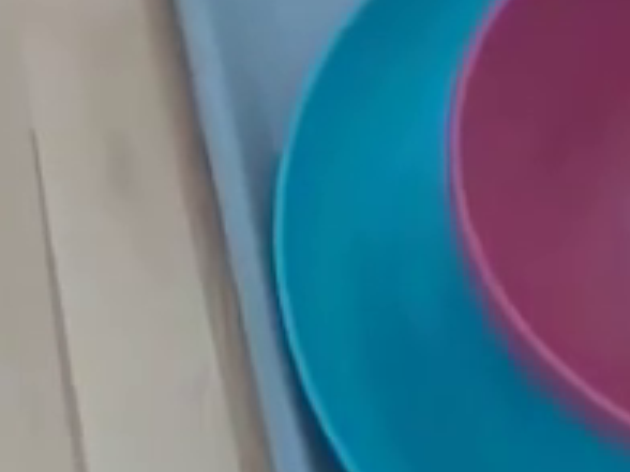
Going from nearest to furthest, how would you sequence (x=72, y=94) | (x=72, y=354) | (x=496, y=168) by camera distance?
(x=496, y=168), (x=72, y=354), (x=72, y=94)

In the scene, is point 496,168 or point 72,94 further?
point 72,94

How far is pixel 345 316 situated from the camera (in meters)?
0.30

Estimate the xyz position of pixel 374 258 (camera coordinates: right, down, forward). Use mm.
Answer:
(17, 7, 317)

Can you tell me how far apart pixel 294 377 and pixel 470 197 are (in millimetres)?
68

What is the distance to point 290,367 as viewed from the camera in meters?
0.29

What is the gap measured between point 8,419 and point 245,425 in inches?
2.81

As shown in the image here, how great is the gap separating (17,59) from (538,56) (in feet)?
0.57

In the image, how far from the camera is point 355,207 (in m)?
0.32

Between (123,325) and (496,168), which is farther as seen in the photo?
(123,325)

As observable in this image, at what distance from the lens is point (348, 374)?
0.30 meters

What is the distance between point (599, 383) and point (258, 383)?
9.4 cm

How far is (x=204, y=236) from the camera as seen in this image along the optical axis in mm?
330

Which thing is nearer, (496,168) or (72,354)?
(496,168)

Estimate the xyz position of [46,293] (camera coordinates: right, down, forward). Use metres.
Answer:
(-0.084, 0.018, 0.320)

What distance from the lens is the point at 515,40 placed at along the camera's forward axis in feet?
0.91

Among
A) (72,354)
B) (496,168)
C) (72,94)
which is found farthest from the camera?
(72,94)

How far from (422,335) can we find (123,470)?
9.7 centimetres

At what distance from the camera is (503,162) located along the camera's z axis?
286mm

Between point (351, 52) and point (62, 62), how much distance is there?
0.336 feet

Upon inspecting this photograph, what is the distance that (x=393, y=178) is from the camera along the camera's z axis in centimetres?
32.9

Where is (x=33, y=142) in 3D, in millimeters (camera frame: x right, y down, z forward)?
(-93, -30, 343)

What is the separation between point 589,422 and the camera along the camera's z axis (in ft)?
0.78
